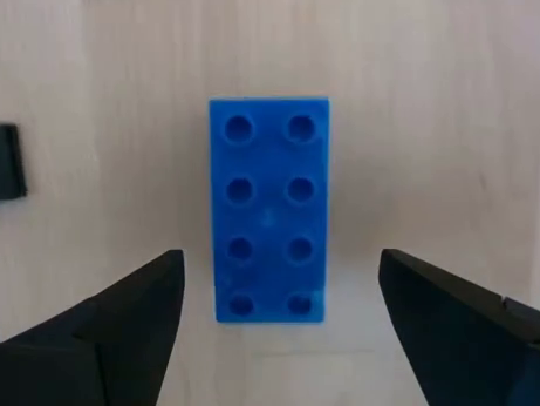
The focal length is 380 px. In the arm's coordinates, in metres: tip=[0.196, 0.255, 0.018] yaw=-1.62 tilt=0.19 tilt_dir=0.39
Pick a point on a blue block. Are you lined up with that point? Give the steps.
Blue block: at (268, 209)
Going straight down, the gripper lands at: (282, 262)
Error right in the image ≈ -0.004 m
Error up in the image ≈ 0.015 m
Image right, in the arm's axes = (cos(yaw), sin(yaw)) = (cos(-1.62), sin(-1.62)) = (-0.049, -0.999)
Image up, in the arm's axes = (-sin(yaw), cos(yaw)) = (0.999, -0.049)
Move = error right × image right + error up × image up = -0.004 × (-0.049, -0.999) + 0.015 × (0.999, -0.049) = (0.015, 0.003) m
Goal = tip + move = (0.196, 0.255) + (0.015, 0.003) = (0.211, 0.258) m
Distance to move = √(0.015² + 0.003²) = 0.015 m
Lined up (within 0.02 m)? 0.015 < 0.02, so yes
